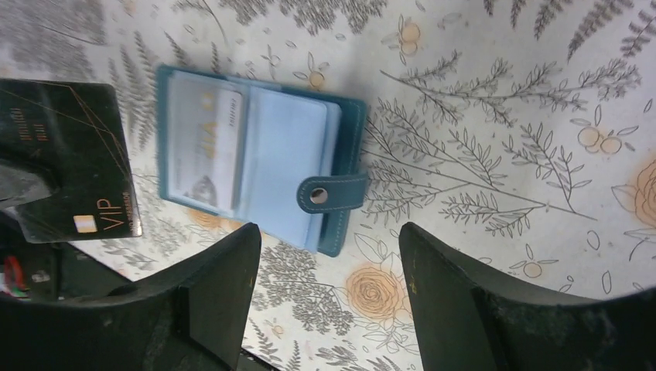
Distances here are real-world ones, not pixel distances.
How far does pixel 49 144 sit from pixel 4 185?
0.025m

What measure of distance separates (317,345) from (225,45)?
22.9cm

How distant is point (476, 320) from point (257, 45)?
207mm

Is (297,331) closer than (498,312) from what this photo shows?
No

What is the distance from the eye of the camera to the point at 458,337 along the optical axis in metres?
0.080

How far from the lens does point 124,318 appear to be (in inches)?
2.07

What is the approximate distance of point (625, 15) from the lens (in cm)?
15.0

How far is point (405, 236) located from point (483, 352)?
0.234ft

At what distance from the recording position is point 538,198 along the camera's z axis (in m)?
0.179

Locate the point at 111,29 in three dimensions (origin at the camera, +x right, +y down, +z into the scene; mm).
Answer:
(-173, -125, 259)

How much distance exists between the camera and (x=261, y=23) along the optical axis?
8.40 inches

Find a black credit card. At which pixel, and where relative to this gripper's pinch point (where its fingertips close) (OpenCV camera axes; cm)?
(70, 161), offset (-12.3, -3.1, 0.7)

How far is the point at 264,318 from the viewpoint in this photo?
0.271 m

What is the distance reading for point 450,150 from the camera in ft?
0.623

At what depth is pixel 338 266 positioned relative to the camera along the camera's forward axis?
23.4 cm

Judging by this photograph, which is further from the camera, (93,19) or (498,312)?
(93,19)

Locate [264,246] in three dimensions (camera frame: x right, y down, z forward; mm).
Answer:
(-50, 44, 254)

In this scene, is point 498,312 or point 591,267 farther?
point 591,267
